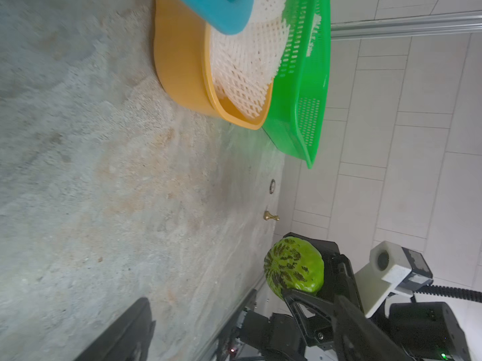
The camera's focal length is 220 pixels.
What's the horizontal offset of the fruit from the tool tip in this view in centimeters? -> Close to 5.8 cm to the right.
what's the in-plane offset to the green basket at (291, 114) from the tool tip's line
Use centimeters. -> Adjust 6.9 cm to the right and 1.7 cm up.
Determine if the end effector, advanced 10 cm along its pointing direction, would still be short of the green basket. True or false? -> true
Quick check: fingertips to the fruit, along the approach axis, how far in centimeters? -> Approximately 12.7 cm.
